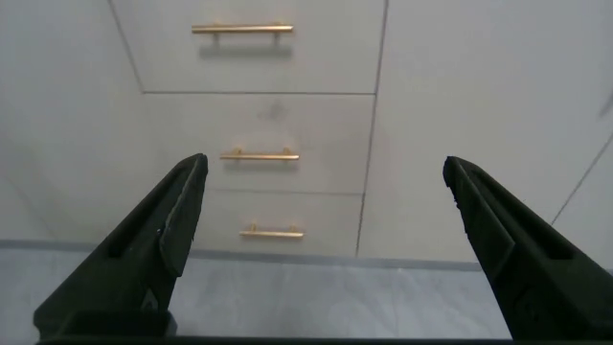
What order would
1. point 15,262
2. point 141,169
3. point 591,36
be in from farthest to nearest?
point 15,262
point 141,169
point 591,36

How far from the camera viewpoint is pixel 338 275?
2.722 ft

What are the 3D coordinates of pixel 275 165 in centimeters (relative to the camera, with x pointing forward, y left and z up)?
(64.4, 6.2, 1.3)

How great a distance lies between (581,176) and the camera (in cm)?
60.6

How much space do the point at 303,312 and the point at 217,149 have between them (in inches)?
17.60

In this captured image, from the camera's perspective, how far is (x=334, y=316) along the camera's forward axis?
2.480 ft

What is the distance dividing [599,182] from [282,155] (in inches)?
24.76

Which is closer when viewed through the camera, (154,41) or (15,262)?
(154,41)

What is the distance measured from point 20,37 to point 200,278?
651 mm

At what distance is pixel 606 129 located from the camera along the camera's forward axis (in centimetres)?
53.2

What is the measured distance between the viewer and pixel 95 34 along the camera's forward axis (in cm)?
49.0

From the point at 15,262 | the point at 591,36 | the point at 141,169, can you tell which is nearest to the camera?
the point at 591,36

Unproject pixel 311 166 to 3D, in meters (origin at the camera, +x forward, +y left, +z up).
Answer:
(0.635, -0.013, 0.011)

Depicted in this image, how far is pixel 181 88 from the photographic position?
0.541 metres

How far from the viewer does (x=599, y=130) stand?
0.533m

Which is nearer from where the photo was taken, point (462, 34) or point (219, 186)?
point (462, 34)

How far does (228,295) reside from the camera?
0.814 m

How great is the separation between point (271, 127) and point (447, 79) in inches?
12.09

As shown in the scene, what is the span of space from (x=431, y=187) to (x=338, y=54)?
0.344m

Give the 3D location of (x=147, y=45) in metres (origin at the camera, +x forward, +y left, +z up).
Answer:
(0.495, 0.250, 0.200)

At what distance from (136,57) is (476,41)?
52.8 cm

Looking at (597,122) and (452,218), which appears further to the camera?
(452,218)

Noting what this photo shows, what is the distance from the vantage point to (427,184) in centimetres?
64.3
